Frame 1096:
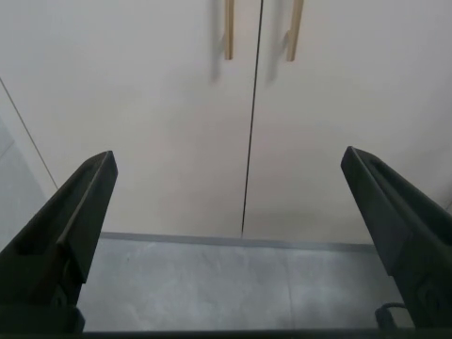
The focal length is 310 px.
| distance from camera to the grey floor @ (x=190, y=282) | 82 centimetres |
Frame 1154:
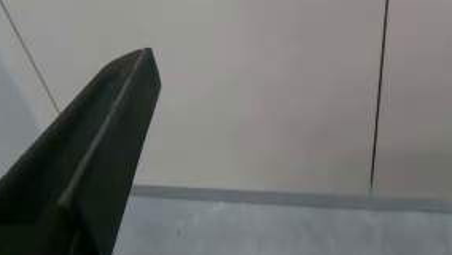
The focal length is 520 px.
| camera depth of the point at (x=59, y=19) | 60 centimetres |
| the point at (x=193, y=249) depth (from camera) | 89 centimetres |
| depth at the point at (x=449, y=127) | 61 centimetres |
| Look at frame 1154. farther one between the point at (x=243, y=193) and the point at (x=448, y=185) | the point at (x=243, y=193) |
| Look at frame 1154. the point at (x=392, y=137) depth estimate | 65 centimetres |
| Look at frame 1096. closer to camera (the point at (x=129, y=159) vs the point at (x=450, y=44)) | the point at (x=450, y=44) |
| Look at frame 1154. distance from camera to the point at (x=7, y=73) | 69 centimetres |
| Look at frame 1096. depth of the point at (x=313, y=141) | 55 centimetres |
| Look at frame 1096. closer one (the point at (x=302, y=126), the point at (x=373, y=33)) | the point at (x=373, y=33) |
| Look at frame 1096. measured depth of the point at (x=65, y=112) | 52 centimetres |
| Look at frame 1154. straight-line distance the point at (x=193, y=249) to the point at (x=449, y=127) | 47 centimetres |
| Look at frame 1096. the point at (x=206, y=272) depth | 84 centimetres |
